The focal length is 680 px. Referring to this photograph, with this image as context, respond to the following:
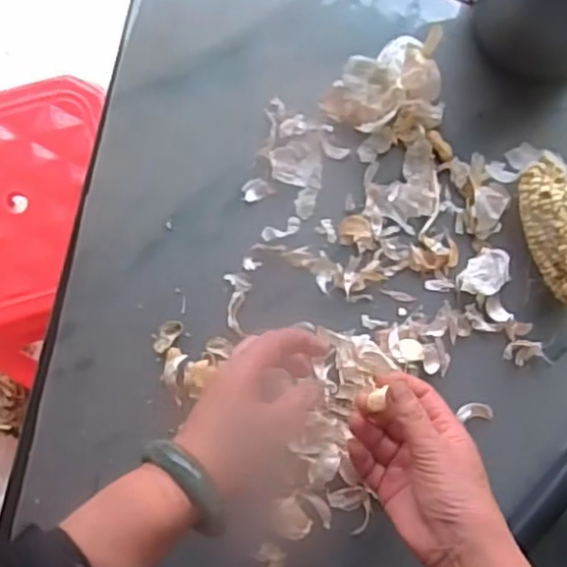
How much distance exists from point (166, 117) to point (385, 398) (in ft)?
1.023

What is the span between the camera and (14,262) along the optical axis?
2.907 ft

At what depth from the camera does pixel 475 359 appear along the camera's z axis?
56.9 cm

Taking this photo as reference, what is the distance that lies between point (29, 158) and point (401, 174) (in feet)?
1.739

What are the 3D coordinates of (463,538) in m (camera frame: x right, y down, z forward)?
(0.108, 0.152, 0.381)

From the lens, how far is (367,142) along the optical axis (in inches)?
23.65

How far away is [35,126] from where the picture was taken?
93.7 centimetres

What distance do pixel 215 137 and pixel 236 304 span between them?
0.139 meters

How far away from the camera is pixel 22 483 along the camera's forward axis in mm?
545

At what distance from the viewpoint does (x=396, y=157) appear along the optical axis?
23.80 inches

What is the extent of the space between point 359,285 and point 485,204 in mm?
124

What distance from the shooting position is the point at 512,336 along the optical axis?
566 mm

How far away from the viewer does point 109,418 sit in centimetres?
55.0

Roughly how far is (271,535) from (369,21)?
0.446 metres

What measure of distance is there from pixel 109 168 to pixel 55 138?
0.374 meters

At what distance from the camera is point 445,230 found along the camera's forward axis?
1.929 ft

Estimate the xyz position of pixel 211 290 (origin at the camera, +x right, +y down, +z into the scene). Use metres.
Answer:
(-0.058, 0.010, 0.577)

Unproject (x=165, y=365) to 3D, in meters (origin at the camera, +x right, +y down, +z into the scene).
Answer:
(-0.094, 0.069, 0.556)
